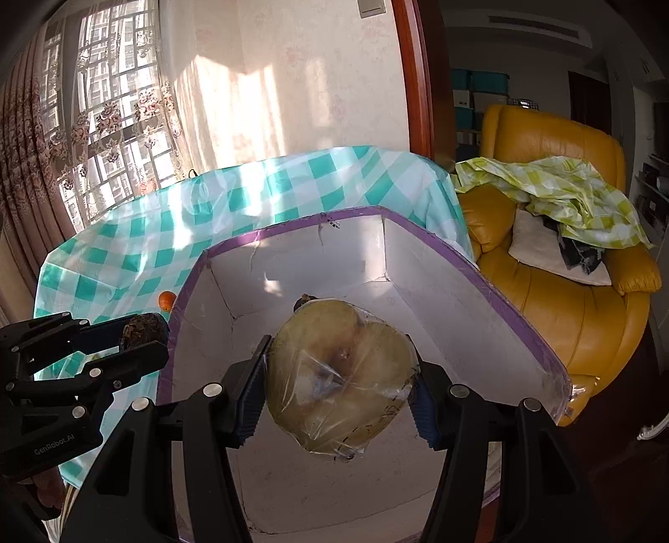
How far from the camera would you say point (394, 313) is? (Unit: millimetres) 323 millimetres
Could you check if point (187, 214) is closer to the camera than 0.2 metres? No
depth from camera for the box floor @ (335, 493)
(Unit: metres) 0.159 metres
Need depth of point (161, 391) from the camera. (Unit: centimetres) 13.3 centimetres
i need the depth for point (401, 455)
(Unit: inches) 7.1 inches
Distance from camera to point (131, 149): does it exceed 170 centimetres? No
